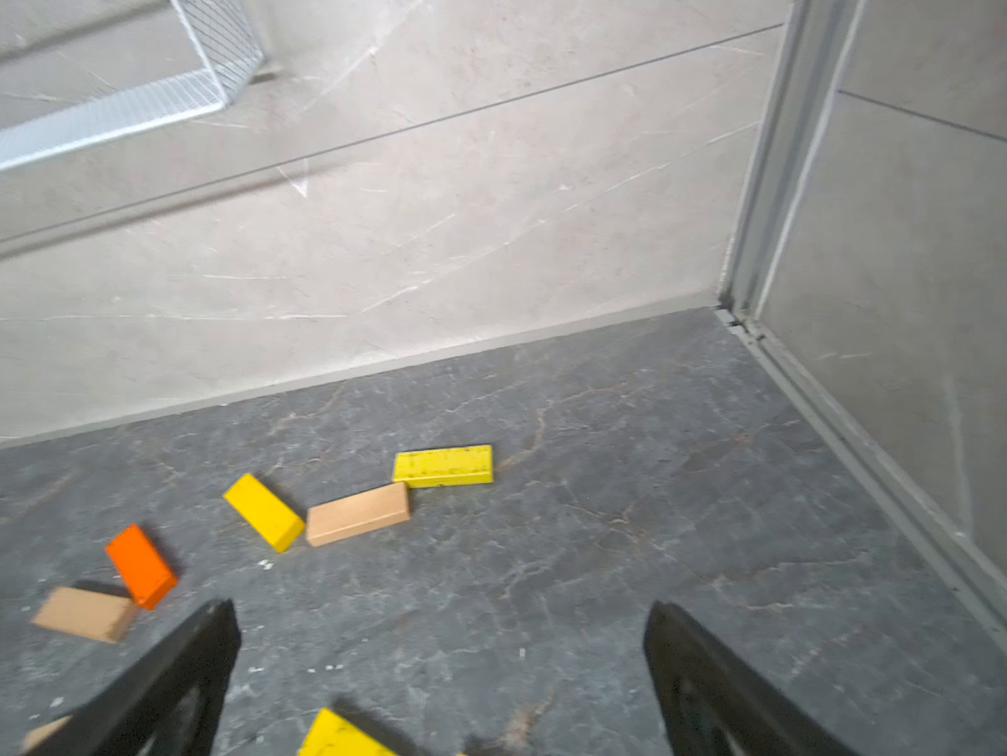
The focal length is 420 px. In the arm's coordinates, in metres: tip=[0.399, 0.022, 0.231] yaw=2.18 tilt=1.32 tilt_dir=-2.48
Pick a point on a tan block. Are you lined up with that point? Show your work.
Tan block: pixel (359, 515)
Where the gripper would land if lowered straight down: below the image
Gap right in the image ≈ -0.121 m
Gap up in the image ≈ 0.165 m
Image right, in the arm's axes = (cos(yaw), sin(yaw)) = (cos(2.18), sin(2.18)) = (-0.572, 0.820)
Image up, in the arm's axes = (-sin(yaw), cos(yaw)) = (-0.820, -0.572)
Move = gap right × image right + gap up × image up = -0.121 × (-0.572, 0.820) + 0.165 × (-0.820, -0.572) = (-0.066, -0.194) m
Target = tip + move = (0.399, 0.022) + (-0.066, -0.194) = (0.333, -0.172) m
Length of the move = √((-0.066)² + (-0.194)²) = 0.205 m
Lined up (within 0.02 m)? 0.205 ≥ 0.02, so no
